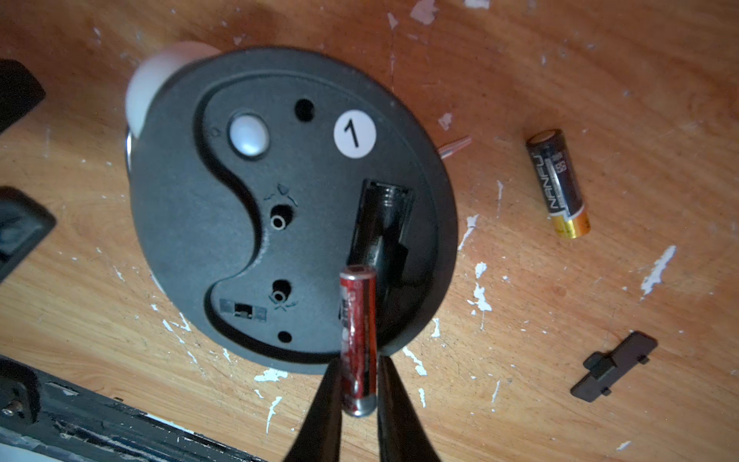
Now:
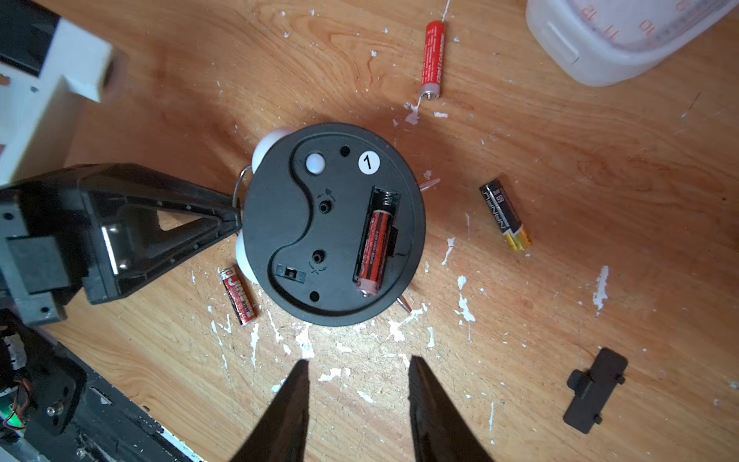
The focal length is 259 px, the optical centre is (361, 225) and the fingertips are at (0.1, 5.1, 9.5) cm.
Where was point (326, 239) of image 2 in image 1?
[290, 264]
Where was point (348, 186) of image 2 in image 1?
[319, 180]
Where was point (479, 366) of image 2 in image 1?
[489, 352]
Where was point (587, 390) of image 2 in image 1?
[604, 370]
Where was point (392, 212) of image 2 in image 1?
[399, 222]
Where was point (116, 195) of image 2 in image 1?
out of view
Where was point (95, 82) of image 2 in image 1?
out of view
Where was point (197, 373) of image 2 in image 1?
[164, 368]
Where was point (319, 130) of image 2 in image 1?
[246, 66]
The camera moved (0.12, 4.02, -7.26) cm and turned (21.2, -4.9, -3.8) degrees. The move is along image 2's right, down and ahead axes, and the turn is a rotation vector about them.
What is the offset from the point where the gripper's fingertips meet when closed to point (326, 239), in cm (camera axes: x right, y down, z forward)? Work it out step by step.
Same point in image 1: (290, 264)
Lens distortion: small
Without the rotation = (290, 264) rotated by (-21.2, 4.9, 3.8) degrees = (300, 366)
Disparity in y = 366 − 239 = 127 px
Pixels from centre = 366 − 225 = 141 px
Depth = (focal length × move down − pixels from centre × move ahead) / disparity = (259 × 4.02 − 141 × (-7.26)) / 127 = (1041.18 − (-1023.66)) / 127 = 2064.84 / 127 = 16.3 cm
Right of the camera = (x − centre x) × depth / focal length = (326 − 361) × 16.3 / 259 = -2.2 cm
Down from the camera = (y − centre y) × depth / focal length = (239 − 225) × 16.3 / 259 = 0.9 cm
Offset = (right, down, depth) − fingertips = (-2.2, 0.9, 16.3) − (0.1, 5.1, 9.5) = (-2.3, -4.2, 6.8) cm
Between the fingers? no
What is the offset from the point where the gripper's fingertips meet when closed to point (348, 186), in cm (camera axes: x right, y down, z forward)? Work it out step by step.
Same point in image 1: (319, 180)
Lens distortion: small
Without the rotation = (319, 180) rotated by (-21.2, 4.9, 3.8) degrees = (341, 275)
Disparity in y = 275 − 186 = 89 px
Pixels from centre = 275 − 225 = 50 px
Depth = (focal length × move down − pixels from centre × move ahead) / disparity = (259 × 4.02 − 50 × (-7.26)) / 89 = (1041.18 − (-363)) / 89 = 1404.18 / 89 = 15.8 cm
Right of the camera ≈ -0.8 cm
Down from the camera ≈ -2.2 cm
Offset = (right, down, depth) − fingertips = (-0.8, -2.2, 15.8) − (0.1, 5.1, 9.5) = (-0.9, -7.3, 6.3) cm
Between the fingers? no
